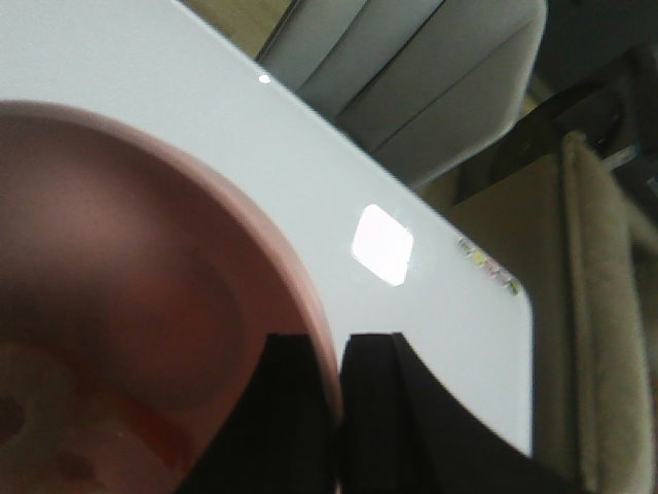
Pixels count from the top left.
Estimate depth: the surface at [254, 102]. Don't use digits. Twenty-four inches.
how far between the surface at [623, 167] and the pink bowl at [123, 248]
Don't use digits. Sixty-seven inches.
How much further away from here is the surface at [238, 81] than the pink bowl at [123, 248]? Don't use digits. Seventeen inches.
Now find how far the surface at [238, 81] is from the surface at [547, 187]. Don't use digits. Forty-four inches.
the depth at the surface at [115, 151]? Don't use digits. Five inches.
